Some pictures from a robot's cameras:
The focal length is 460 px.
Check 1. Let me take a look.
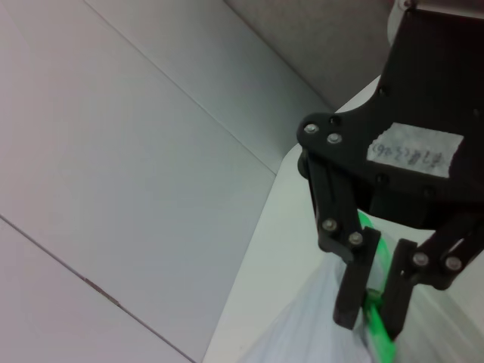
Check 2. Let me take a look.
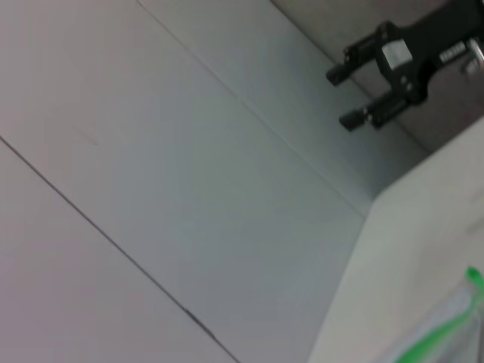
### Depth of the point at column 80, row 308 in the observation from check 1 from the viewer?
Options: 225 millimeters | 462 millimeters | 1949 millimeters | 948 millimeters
462 millimeters

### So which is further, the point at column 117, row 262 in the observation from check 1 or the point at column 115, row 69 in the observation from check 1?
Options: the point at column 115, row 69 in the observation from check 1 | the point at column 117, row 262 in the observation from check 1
the point at column 115, row 69 in the observation from check 1

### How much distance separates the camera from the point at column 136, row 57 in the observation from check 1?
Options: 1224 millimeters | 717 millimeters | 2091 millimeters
717 millimeters

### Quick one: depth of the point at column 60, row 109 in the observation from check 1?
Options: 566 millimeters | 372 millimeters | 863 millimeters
566 millimeters

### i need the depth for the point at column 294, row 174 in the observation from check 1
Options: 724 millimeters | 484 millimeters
724 millimeters

